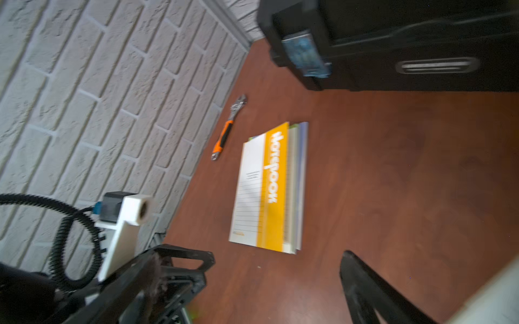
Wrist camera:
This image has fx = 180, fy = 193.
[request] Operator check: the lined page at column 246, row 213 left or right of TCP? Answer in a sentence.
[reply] Relative to my fingers, the lined page at column 246, row 213 is on my left.
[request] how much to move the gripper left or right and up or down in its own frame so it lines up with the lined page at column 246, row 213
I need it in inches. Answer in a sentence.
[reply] The alignment correction needed for the lined page at column 246, row 213 in the gripper's own frame is 1 inch to the left and 7 inches down.
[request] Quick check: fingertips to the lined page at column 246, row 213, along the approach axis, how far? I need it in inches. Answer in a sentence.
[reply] To be level with the lined page at column 246, row 213, the gripper must still advance 9 inches.
